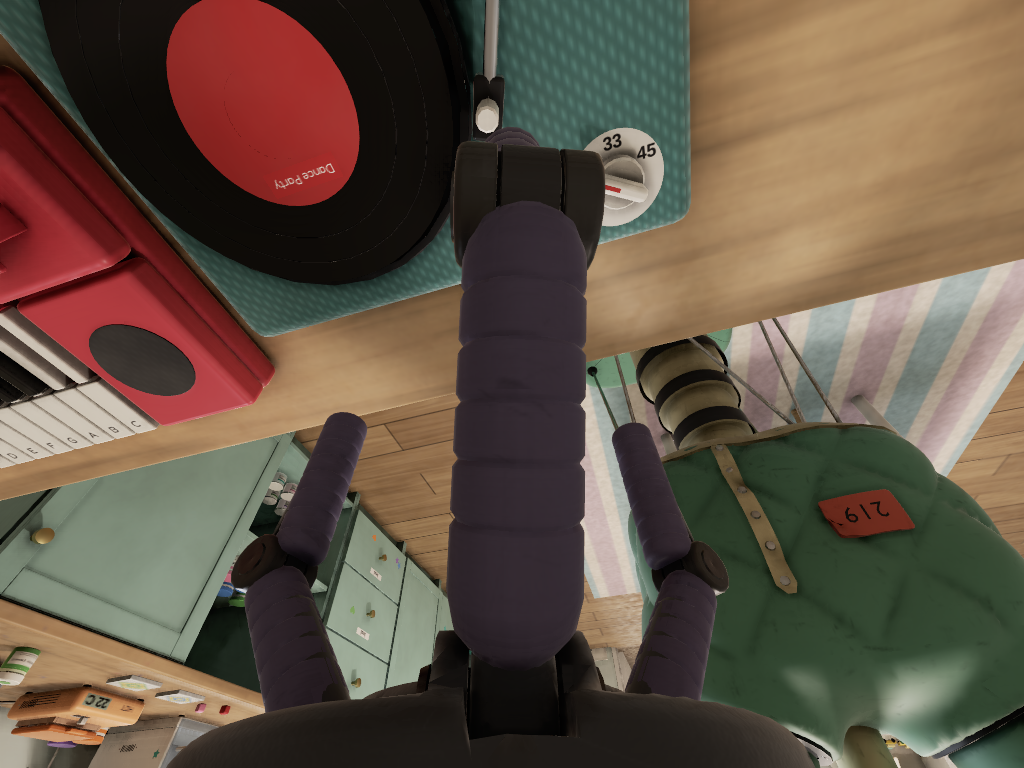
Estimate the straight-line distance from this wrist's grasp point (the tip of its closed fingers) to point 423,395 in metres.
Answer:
0.32

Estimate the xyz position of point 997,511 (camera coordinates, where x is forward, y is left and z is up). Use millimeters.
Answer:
(2080, -2397, -630)

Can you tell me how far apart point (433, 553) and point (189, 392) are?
208.8 cm

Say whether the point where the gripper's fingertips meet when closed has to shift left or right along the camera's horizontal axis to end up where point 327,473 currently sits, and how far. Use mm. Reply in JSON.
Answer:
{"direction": "left", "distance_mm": 49}

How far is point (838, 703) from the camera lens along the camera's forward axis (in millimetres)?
377

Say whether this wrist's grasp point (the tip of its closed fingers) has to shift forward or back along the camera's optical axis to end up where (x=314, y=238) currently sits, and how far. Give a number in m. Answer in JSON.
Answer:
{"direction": "forward", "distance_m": 0.110}

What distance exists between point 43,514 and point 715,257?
120.3cm

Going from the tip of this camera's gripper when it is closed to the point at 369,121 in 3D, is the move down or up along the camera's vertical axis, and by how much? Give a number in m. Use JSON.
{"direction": "up", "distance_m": 0.121}

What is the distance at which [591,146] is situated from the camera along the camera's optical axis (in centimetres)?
23.2

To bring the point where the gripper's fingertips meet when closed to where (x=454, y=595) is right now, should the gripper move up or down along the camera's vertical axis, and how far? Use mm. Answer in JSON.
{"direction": "down", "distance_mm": 26}

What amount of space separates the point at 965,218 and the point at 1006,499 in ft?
8.87

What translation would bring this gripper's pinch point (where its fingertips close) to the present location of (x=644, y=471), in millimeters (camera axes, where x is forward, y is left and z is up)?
(2, -47, -34)

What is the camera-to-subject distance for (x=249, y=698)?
3.613 feet

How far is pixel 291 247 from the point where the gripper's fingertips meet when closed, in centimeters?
18.2

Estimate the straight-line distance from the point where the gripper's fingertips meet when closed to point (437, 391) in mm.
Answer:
315

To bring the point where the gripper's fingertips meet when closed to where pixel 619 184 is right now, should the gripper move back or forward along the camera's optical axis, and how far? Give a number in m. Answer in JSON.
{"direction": "forward", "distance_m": 0.096}

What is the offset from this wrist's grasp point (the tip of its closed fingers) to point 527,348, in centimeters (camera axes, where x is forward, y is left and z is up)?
(-9.1, -0.6, -0.3)

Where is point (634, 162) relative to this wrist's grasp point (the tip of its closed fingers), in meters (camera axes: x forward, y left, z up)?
(0.100, -0.072, 0.115)

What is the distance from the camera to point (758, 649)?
0.38 meters

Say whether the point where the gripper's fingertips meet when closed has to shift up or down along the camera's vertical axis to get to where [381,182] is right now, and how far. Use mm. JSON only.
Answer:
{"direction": "up", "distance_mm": 100}
